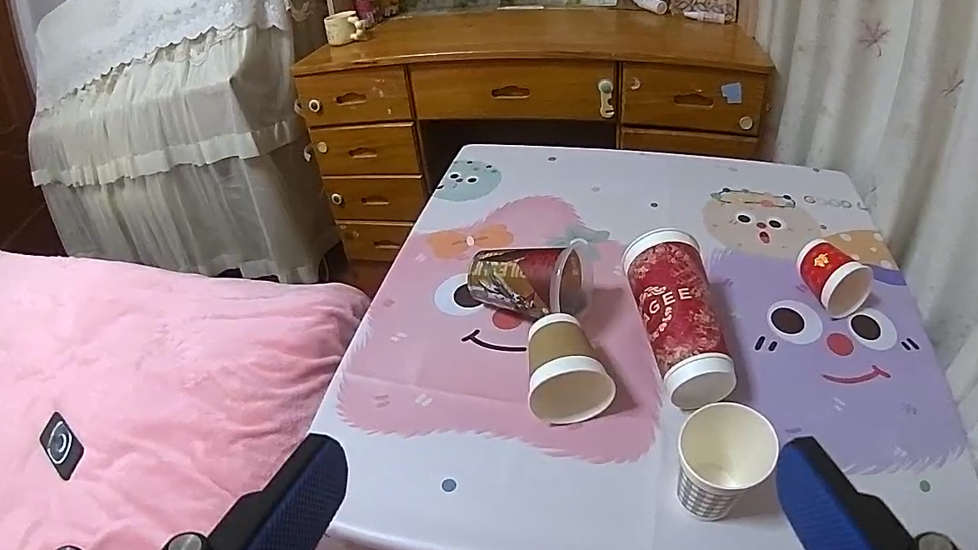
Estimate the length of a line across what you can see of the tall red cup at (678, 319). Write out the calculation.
Actual size ≈ 7.2 cm
Edges: (646, 331), (714, 307)
Size in pixels = √((714 − 646)² + (331 − 307)²) = 72 px
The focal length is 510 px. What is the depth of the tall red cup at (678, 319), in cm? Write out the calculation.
Distance from the camera = focal length × actual size / size in pixels = 510 × 7.2 / 72 = 51.0 cm
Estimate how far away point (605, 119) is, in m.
1.250
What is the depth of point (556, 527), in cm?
40.3
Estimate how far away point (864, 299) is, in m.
0.573
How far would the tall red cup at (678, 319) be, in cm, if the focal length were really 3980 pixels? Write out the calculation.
Distance from the camera = focal length × actual size / size in pixels = 3980 × 7.2 / 72 = 398.0 cm
